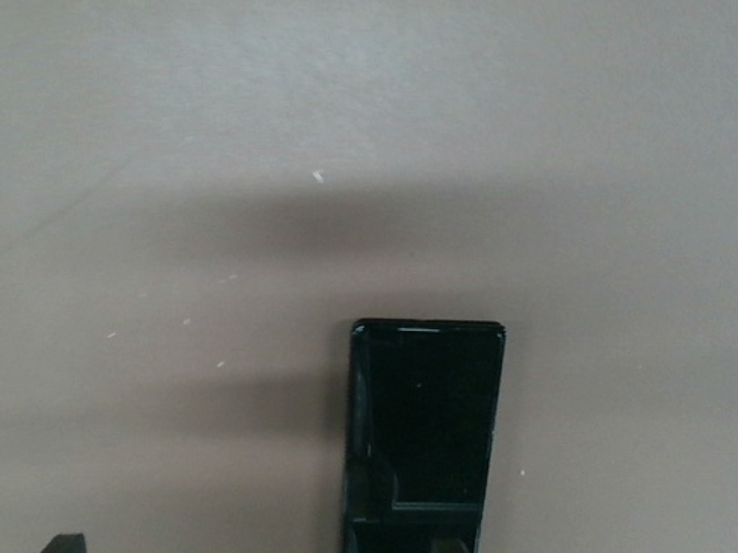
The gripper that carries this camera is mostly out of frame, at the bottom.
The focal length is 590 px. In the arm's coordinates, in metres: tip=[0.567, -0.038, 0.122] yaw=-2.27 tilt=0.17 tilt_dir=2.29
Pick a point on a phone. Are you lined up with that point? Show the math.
Phone: at (424, 444)
Spot straight below the gripper: (285, 385)
Error right in the picture ≈ 0.067 m
Error up in the picture ≈ -0.026 m
Picture right, in the arm's axes = (cos(yaw), sin(yaw)) = (cos(-2.27), sin(-2.27)) = (-0.644, -0.765)
Picture up, in the arm's axes = (-sin(yaw), cos(yaw)) = (0.765, -0.644)
Move = error right · picture right + error up · picture up = 0.067 · (-0.644, -0.765) + (-0.026) · (0.765, -0.644) = (-0.063, -0.035) m
Goal = tip + move = (0.567, -0.038) + (-0.063, -0.035) = (0.504, -0.073) m
Length of the move = √((-0.063)² + (-0.035)²) = 0.072 m
Lined up (within 0.02 m)? 0.072 ≥ 0.02, so no
